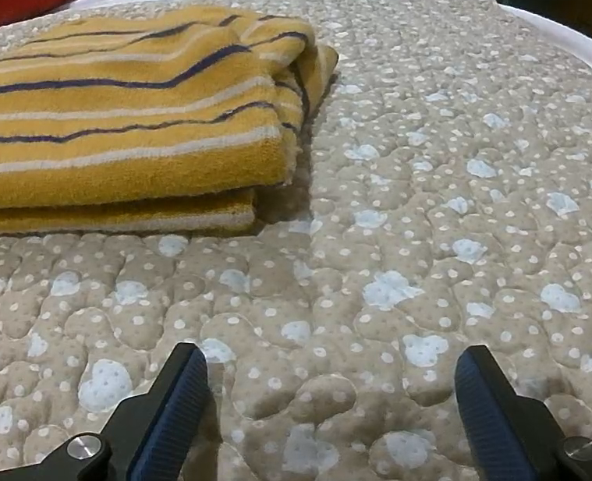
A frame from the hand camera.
- is the camera less than 7 centimeters away from pixel (567, 416)
1. No
2. Yes
- 1
- camera to pixel (235, 95) distance pls
1. 27.0 centimeters
2. 18.4 centimeters
- 2
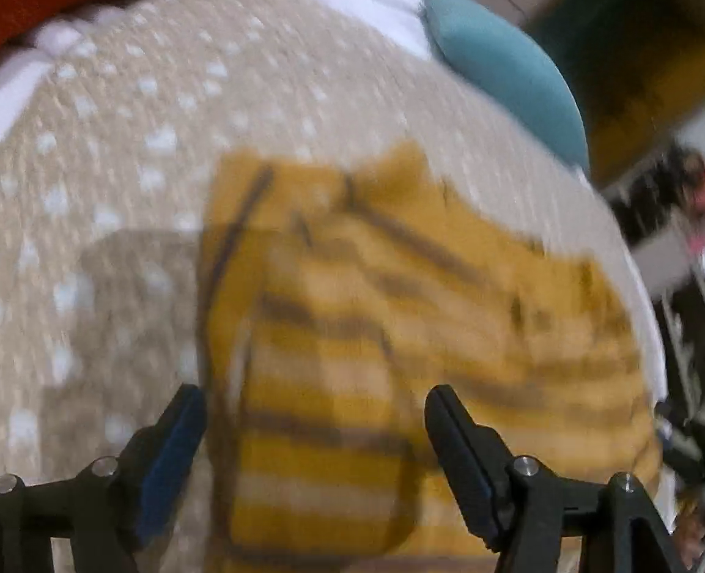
- is the camera less than 6 centimeters away from the dotted bed cover at pixel (46, 247)
1. Yes
2. No
- 2
- camera to pixel (86, 455) distance pls
1. 18.6 centimeters
2. 9.8 centimeters
3. 66.6 centimeters
4. 35.2 centimeters
- 2
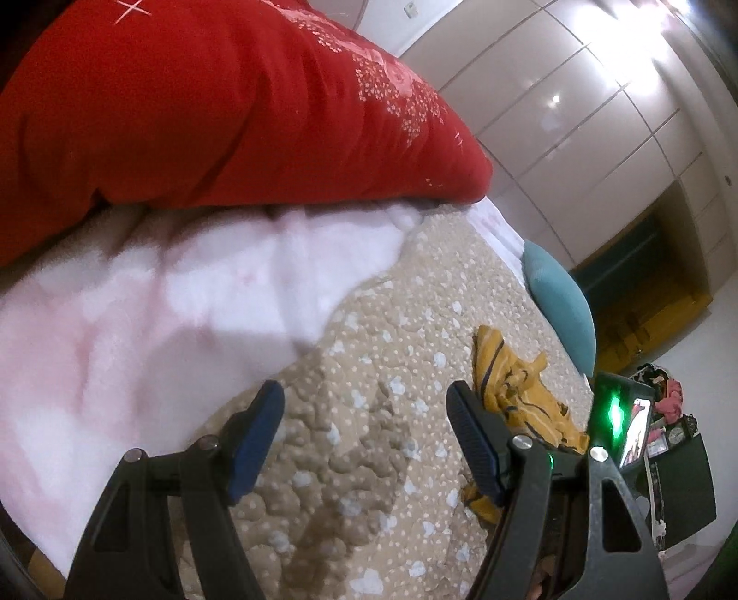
- is the camera less than 15 centimeters away from the shirt at pixel (512, 392)
1. Yes
2. No
- 2
- camera to the pinkish-white blanket at pixel (138, 314) distance pls
1. 2.3 centimeters
2. 11.0 centimeters
3. 5.0 centimeters
4. 1.0 centimeters
- 2
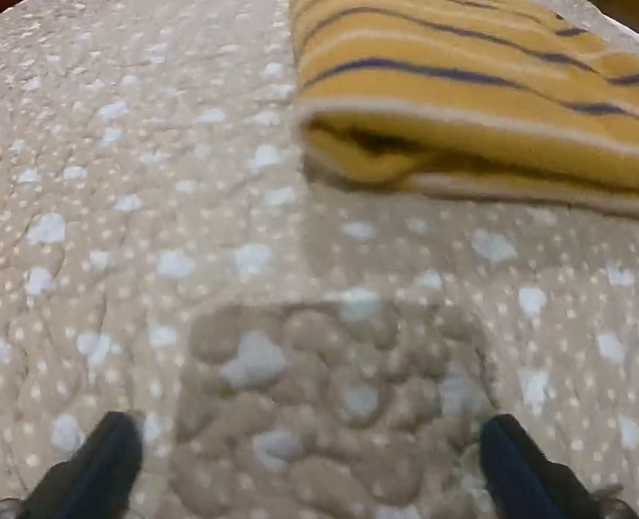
- is the camera less than 6 centimeters away from the beige dotted quilt at pixel (66, 244)
1. No
2. Yes
- 1
- camera to pixel (623, 434) distance pls
1. 11.1 centimeters
2. 7.7 centimeters
- 1
